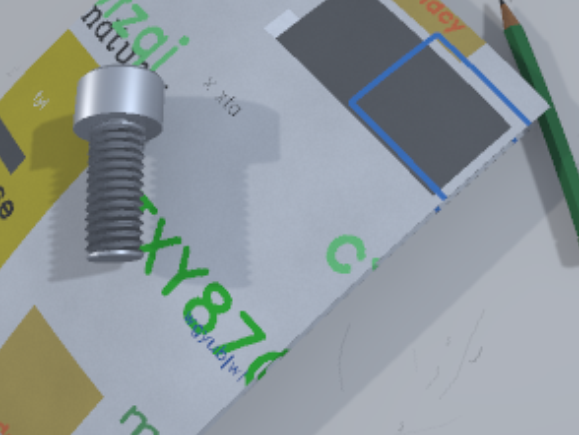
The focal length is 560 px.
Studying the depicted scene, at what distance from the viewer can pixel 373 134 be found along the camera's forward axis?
0.489 ft

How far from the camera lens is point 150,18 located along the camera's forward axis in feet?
0.551

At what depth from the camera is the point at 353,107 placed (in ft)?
0.497

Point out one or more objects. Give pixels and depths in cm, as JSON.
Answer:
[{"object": "pencil", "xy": [556, 140], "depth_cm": 15.1}, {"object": "bolt", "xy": [117, 154], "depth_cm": 14.0}, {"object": "book", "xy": [237, 189], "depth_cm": 15.2}]

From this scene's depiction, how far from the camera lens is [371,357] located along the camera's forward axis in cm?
15.4

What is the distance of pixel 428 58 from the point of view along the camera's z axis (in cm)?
15.1

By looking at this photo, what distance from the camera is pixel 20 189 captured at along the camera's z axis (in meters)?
0.164

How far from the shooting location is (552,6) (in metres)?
0.166

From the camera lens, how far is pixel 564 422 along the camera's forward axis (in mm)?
141

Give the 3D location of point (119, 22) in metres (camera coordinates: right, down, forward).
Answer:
(-0.057, -0.063, 0.170)
